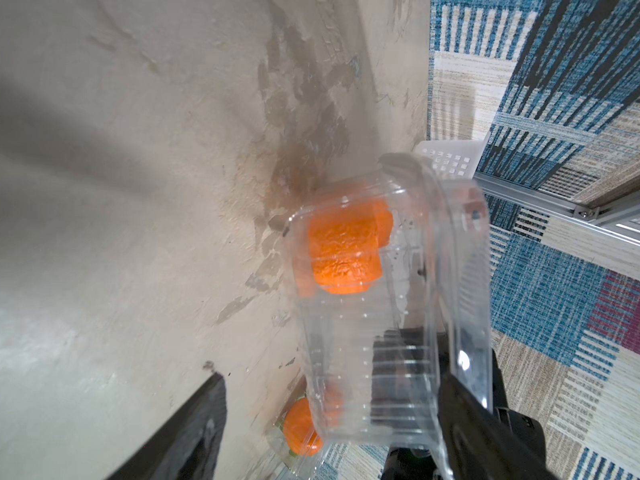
the orange at (303,439) vertical displacement from end effector boresight, wrist camera - Down 30 cm
forward gripper travel left to the orange at (303,439) - 14 cm
the orange at (303,439) side-to-side offset from the fingertips - Left 4 cm
